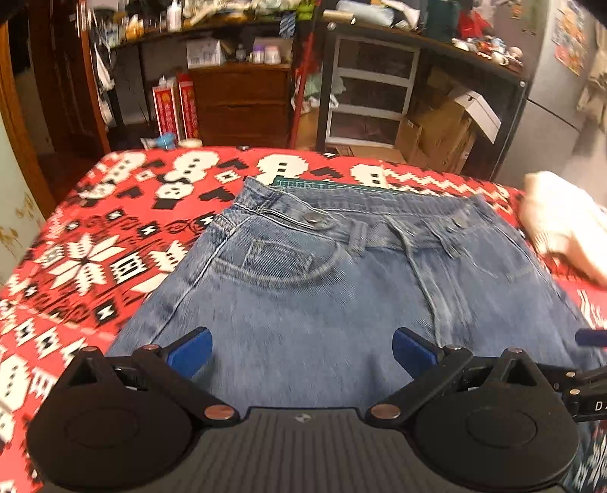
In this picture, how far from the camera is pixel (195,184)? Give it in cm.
About 33.5 cm.
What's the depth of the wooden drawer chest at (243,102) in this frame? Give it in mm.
About 1190 mm.
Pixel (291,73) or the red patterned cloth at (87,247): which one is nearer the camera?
The red patterned cloth at (87,247).
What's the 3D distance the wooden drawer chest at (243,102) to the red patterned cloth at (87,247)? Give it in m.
About 1.209 m.
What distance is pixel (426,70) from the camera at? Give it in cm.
About 113.8 cm.
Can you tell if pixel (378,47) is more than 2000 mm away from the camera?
No.
